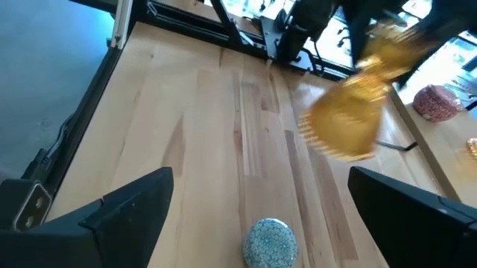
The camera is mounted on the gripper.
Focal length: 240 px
What move in the plane at right angles to the fingers makes the tool tip face the light blue holder at column 270, row 249 head-on?
A. left: 21 millimeters, down: 165 millimeters
B. right: 21 millimeters, down: 165 millimeters
C. right: 21 millimeters, up: 165 millimeters
D. left: 21 millimeters, up: 165 millimeters
B

